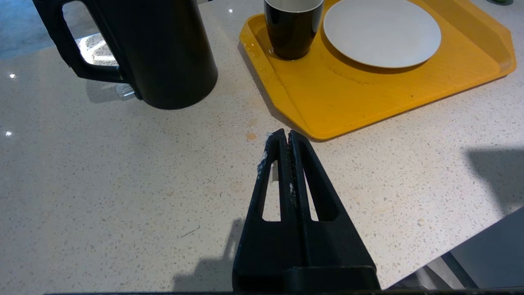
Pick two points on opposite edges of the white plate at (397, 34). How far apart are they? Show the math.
Physical span: about 19.8 cm
Edge pixels: (325, 34), (440, 34)
Span in the image = 440 - 325 = 115 px
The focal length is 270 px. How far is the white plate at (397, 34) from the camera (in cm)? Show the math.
Depth = focal length * physical span / span in the image = 270 * 19.8 / 115 = 46.5 cm
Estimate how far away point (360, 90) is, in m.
0.42
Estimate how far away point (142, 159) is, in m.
0.37
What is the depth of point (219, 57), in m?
0.47
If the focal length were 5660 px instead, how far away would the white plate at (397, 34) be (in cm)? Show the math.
Depth = focal length * physical span / span in the image = 5660 * 19.8 / 115 = 974.5 cm
